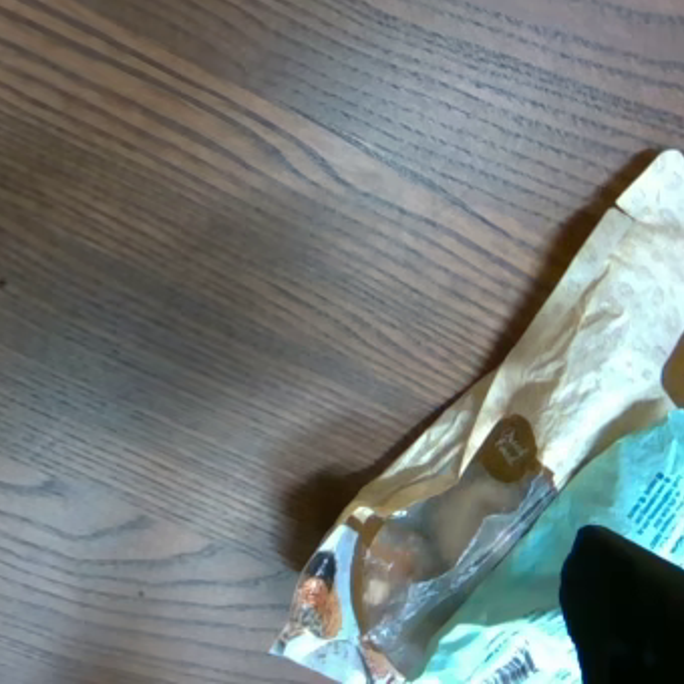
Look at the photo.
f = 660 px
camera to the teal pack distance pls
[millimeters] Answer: 199
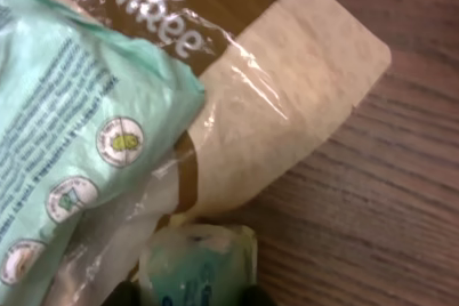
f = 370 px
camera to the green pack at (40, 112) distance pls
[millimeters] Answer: 95
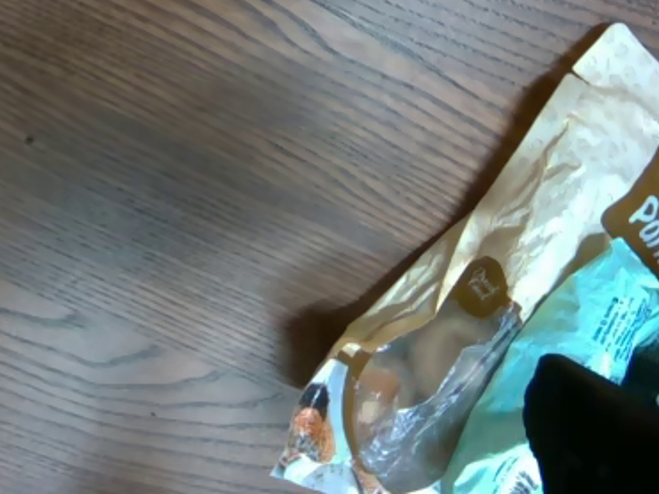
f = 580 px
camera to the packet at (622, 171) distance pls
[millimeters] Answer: 219
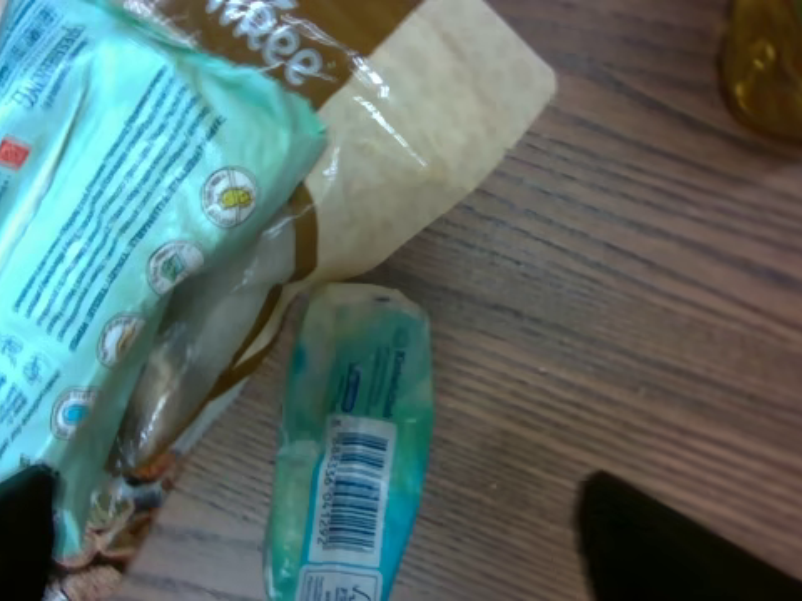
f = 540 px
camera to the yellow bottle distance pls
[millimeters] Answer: 124
